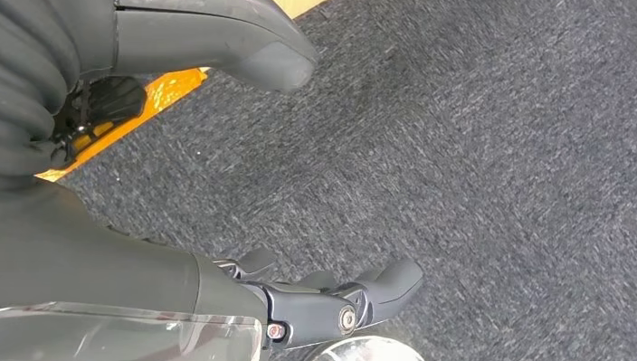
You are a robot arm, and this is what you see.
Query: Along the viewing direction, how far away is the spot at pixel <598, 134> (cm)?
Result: Around 86.5 cm
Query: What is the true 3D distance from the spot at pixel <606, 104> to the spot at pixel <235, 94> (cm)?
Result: Around 83.1 cm
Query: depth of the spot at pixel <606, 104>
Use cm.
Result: Around 88.1 cm
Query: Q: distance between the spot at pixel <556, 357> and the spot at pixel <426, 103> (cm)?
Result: Around 57.2 cm
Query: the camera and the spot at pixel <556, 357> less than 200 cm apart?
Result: Yes
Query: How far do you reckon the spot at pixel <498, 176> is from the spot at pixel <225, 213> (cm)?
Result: Around 56.8 cm
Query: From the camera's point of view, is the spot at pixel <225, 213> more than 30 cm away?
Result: Yes
